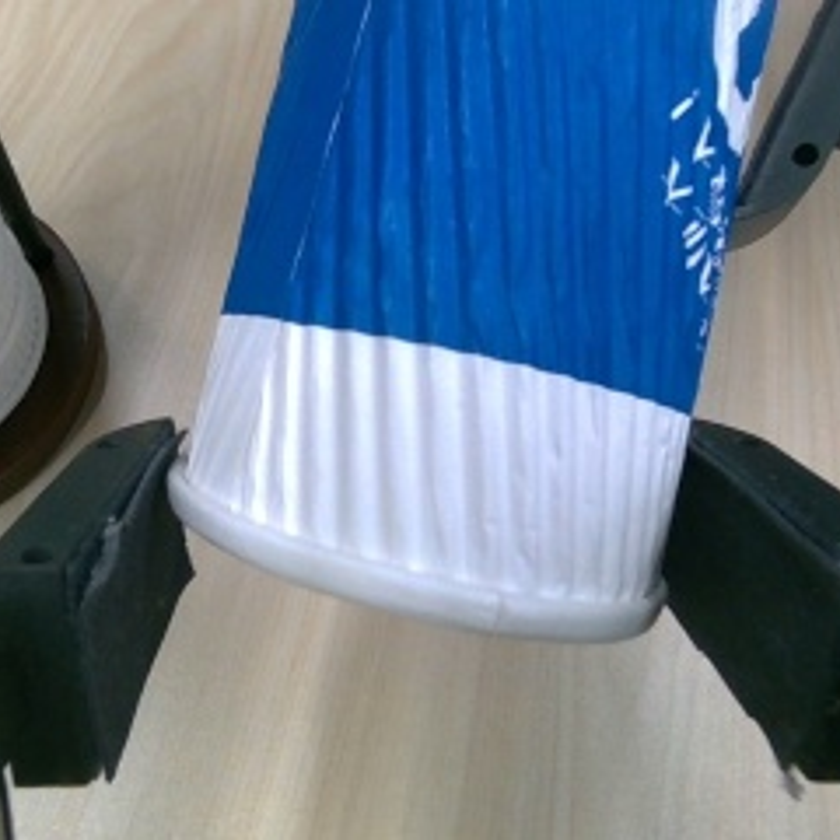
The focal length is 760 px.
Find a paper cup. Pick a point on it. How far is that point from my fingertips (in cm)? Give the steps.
Where the fingertips would meet: pixel (412, 470), depth ≈ 11.4 cm
Paper cup: pixel (432, 463), depth ≈ 6.9 cm
Ahead = object depth - fingertip depth = 6.9 - 11.4 = -4.5 cm
Right of the fingertips ≈ -0.2 cm
Down from the fingertips ≈ -0.4 cm
Distance = √(ahead² + right² + down²) = √((-4.5)² + (-0.2)² + (-0.4)²) = 4.5 cm
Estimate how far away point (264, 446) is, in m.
0.072
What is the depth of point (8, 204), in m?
0.190
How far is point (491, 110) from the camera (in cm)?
6.6
